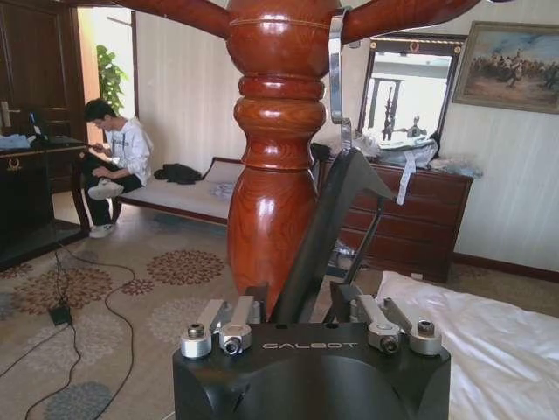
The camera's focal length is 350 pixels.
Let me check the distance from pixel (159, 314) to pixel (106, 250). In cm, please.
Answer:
101.8 cm
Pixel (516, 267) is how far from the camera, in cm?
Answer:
Close to 311.1 cm.
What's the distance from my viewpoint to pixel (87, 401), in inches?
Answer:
It's roughly 58.5 in from the lens.
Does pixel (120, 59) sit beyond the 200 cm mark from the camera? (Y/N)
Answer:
Y
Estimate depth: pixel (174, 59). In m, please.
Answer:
I'd estimate 3.506 m.
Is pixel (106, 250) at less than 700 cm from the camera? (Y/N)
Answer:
Y
